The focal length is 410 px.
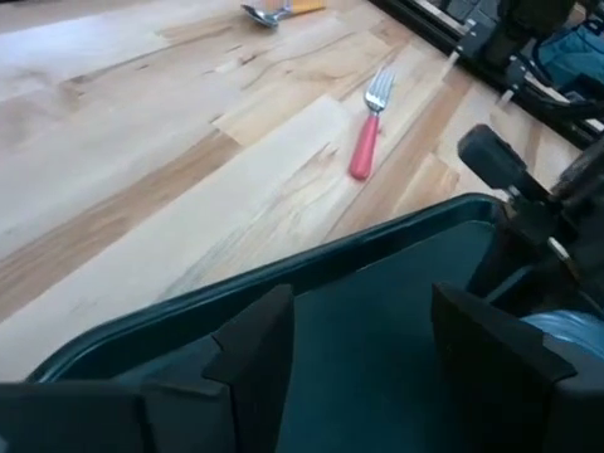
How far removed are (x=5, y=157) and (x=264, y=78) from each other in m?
0.247

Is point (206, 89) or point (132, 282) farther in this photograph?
point (206, 89)

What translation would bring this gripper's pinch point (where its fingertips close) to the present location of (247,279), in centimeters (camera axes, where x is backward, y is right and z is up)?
(-14.4, -5.0, -1.3)

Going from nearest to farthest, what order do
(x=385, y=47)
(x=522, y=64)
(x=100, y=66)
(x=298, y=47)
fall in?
(x=100, y=66), (x=298, y=47), (x=385, y=47), (x=522, y=64)

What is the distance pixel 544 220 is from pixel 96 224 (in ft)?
0.924

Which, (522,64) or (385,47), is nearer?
(385,47)

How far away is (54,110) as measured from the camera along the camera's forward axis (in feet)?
1.029

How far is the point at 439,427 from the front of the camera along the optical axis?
26.3 centimetres

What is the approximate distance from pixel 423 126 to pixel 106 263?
0.392m

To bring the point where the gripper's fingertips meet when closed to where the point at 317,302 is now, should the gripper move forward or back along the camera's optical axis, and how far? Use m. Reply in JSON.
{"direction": "forward", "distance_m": 0.179}

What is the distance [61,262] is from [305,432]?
0.177 meters

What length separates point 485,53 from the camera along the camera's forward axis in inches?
25.65

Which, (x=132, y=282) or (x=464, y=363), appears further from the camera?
(x=132, y=282)

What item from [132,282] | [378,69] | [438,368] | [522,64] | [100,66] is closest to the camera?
[132,282]

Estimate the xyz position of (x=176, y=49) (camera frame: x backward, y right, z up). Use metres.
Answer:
(-0.409, -0.123, 0.174)

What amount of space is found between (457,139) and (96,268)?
43.6cm

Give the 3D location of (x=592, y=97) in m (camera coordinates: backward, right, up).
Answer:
(-2.038, 1.520, 0.677)

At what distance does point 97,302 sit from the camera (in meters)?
0.246

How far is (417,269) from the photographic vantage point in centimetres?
34.1

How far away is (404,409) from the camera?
0.263 metres

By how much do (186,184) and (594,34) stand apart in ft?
8.140

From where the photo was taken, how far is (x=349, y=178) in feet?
1.270

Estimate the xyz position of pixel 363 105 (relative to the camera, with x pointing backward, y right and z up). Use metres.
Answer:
(-0.475, 0.072, 0.142)

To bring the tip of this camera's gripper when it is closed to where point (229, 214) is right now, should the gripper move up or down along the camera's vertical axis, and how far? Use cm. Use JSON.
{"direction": "up", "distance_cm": 2.9}

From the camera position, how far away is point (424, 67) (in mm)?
610

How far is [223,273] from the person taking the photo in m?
0.284

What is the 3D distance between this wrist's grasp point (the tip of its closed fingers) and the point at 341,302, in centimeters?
18.9
